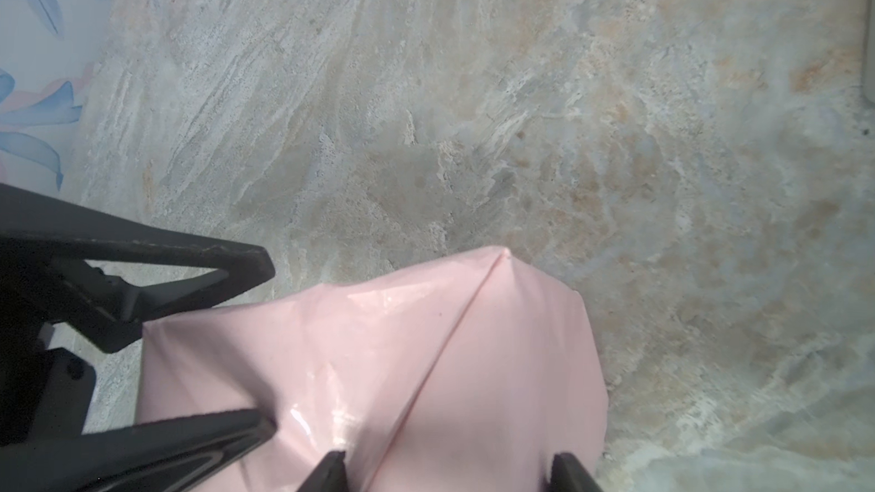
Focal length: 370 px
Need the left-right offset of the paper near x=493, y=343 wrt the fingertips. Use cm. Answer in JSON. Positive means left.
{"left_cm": -1.2}
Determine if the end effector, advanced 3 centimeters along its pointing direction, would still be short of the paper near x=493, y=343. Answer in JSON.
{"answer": false}
